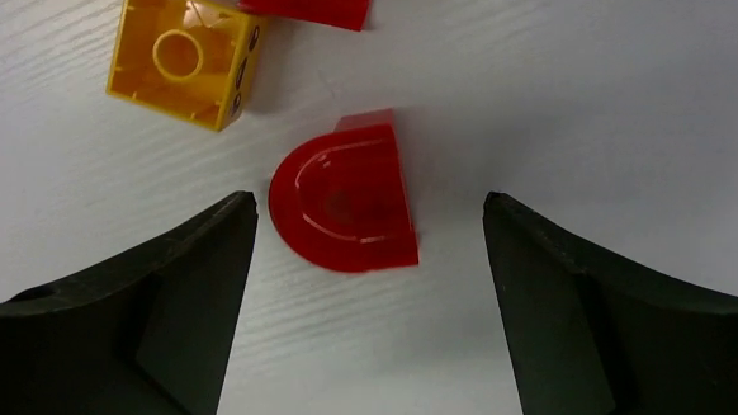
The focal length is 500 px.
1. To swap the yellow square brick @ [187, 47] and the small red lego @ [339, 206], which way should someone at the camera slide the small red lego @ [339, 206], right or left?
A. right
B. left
B
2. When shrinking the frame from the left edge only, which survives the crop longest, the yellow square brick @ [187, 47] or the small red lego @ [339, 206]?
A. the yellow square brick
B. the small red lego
B
